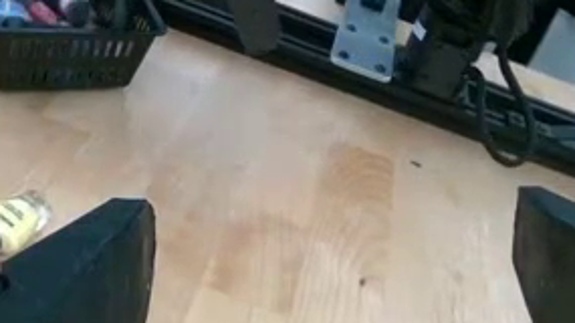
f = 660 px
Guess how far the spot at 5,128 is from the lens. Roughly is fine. 37 cm.
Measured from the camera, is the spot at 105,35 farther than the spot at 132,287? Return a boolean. True
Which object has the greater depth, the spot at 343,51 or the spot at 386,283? The spot at 343,51.
